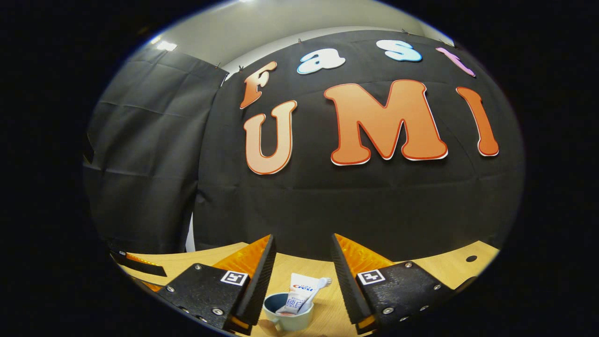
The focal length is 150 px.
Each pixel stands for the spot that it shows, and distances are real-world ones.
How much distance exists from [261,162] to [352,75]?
1.682 ft

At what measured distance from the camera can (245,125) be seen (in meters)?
0.64

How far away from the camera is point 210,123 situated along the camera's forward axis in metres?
0.69

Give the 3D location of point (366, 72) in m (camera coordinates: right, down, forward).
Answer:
(0.224, -0.392, 0.363)

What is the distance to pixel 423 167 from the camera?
29.9cm

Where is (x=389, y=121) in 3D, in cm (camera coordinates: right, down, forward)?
(24.4, -15.9, 33.8)

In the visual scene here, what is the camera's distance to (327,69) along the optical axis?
17.18 inches

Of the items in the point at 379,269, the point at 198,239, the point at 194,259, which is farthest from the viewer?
the point at 198,239

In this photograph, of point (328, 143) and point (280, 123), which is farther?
point (280, 123)

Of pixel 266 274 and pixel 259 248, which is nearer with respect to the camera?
pixel 266 274

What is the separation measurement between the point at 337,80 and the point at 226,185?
67.9 centimetres

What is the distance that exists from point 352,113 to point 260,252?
441mm

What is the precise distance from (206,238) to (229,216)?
227 mm

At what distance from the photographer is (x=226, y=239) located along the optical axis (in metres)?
0.60

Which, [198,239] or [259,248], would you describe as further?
[198,239]

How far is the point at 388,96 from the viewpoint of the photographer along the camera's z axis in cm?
33.2

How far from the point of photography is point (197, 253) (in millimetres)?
430

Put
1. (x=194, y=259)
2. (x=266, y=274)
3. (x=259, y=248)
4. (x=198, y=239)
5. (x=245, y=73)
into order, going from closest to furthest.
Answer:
(x=266, y=274)
(x=259, y=248)
(x=194, y=259)
(x=198, y=239)
(x=245, y=73)

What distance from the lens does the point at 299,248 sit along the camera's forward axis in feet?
1.61

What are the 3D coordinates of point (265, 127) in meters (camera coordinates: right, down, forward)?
(-0.147, -0.212, 0.571)

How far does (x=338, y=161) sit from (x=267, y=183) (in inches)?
11.13

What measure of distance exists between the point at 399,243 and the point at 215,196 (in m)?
0.77

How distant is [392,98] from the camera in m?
0.33
